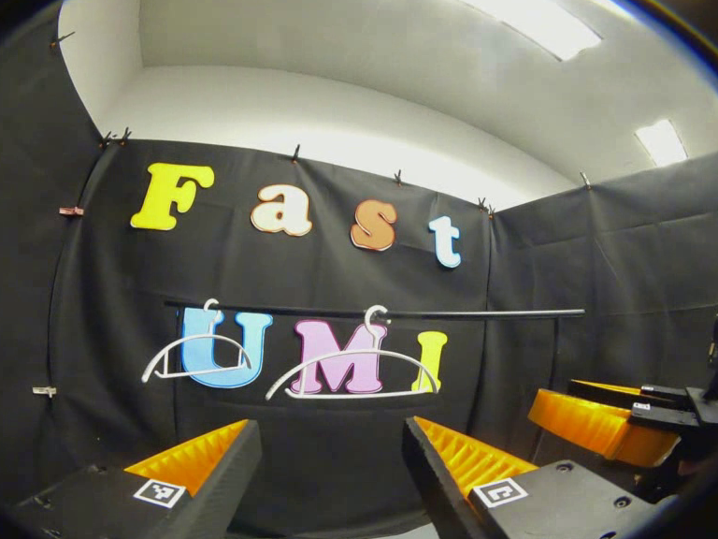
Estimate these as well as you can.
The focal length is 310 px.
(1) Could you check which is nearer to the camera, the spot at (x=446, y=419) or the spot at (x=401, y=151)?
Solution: That would be the spot at (x=446, y=419).
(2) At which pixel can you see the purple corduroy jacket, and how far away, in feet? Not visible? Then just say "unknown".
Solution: unknown
